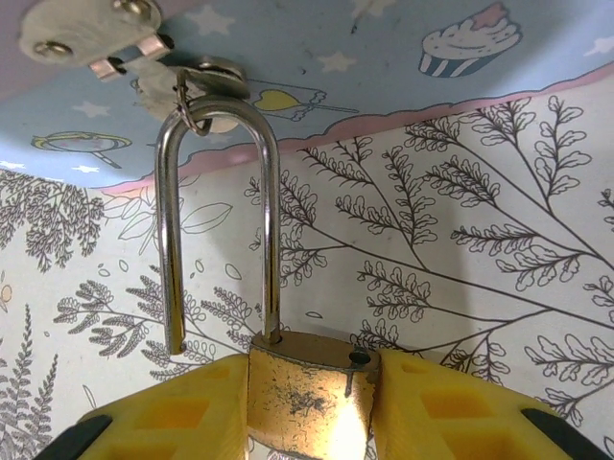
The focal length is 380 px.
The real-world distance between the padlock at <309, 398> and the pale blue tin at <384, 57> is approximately 72 millimeters.
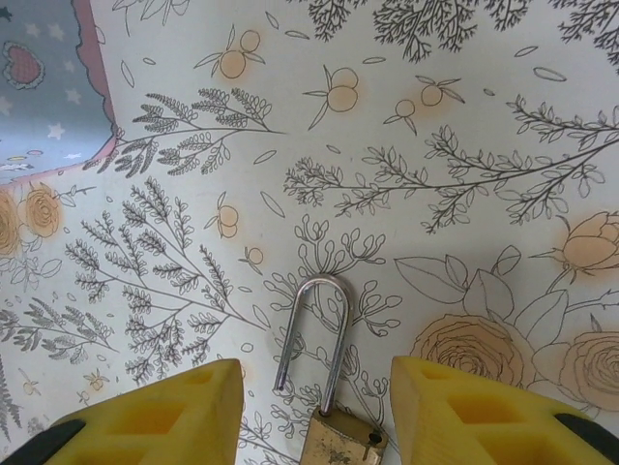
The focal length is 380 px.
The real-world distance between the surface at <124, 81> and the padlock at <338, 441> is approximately 177 millimeters.
